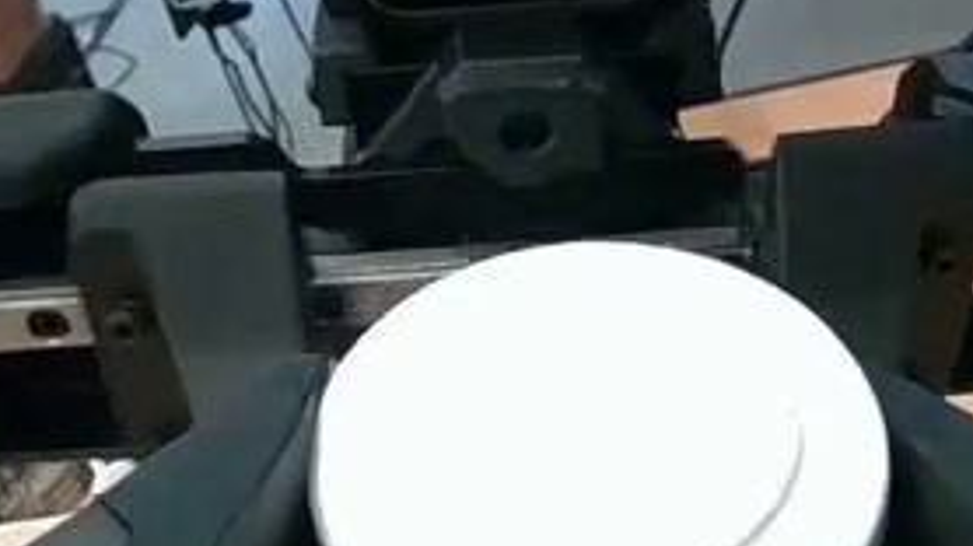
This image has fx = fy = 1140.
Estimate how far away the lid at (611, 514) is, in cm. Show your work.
Actual span ≈ 4.1 cm
Endpoints: (313, 514), (883, 514)
Apparent span = 883 - 313 = 570 px
Depth = focal length * actual span / apparent span = 1140 * 4.1 / 570 = 8.2 cm
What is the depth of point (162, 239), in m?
0.140
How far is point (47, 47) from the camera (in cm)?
254.5
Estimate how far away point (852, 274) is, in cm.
13.9
